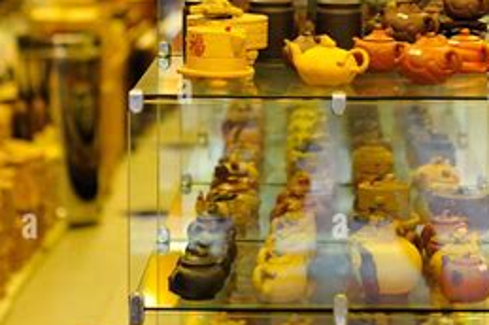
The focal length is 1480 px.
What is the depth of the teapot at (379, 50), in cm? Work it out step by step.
Opposite edges: (369, 32), (392, 70)
Real span ≈ 8.8 cm
Apparent span = √((392 - 369)² + (70 - 32)²) = 44 px
Distance from the camera = focal length × real span / apparent span = 1480 × 8.8 / 44 = 296.0 cm
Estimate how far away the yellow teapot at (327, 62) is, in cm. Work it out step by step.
Opposite edges: (286, 55), (369, 62)
Real span ≈ 16.2 cm
Apparent span = √((369 - 286)² + (62 - 55)²) = 83 px
Distance from the camera = focal length × real span / apparent span = 1480 × 16.2 / 83 = 288.9 cm
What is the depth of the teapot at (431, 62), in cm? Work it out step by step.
Opposite edges: (397, 59), (457, 59)
Real span ≈ 11.4 cm
Apparent span = 457 - 397 = 60 px
Distance from the camera = focal length × real span / apparent span = 1480 × 11.4 / 60 = 281.2 cm
